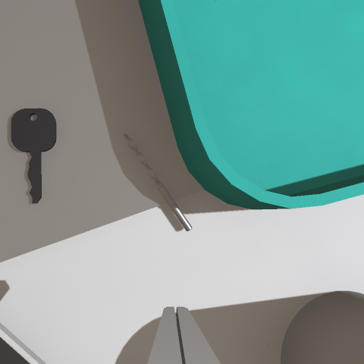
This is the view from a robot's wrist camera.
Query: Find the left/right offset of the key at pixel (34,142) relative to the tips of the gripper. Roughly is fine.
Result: Left 7 centimetres.
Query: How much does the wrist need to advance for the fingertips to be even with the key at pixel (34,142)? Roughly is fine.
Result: Around 9 centimetres.
